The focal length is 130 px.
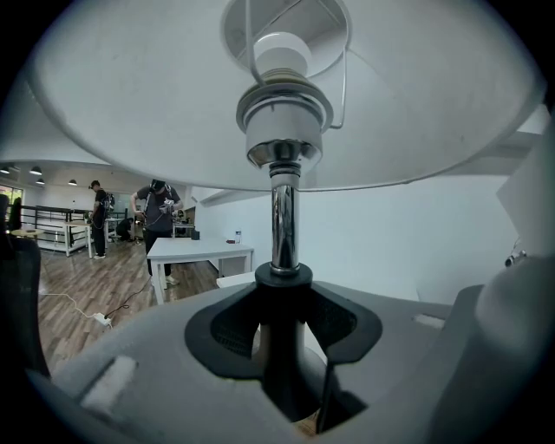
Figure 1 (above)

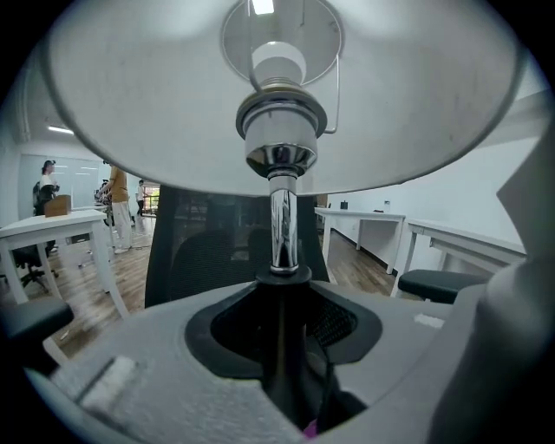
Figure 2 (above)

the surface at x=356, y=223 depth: 238.6 cm
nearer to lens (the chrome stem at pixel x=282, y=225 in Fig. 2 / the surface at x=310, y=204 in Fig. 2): the chrome stem at pixel x=282, y=225 in Fig. 2
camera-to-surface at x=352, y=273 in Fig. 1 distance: 67.7 cm
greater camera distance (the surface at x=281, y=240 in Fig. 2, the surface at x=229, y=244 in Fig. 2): the surface at x=229, y=244 in Fig. 2
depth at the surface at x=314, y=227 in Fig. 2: 36.2 cm
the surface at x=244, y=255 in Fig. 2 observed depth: 29.0 cm
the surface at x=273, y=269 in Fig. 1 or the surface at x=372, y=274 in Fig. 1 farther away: the surface at x=372, y=274 in Fig. 1
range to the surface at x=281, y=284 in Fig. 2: 8.0 cm
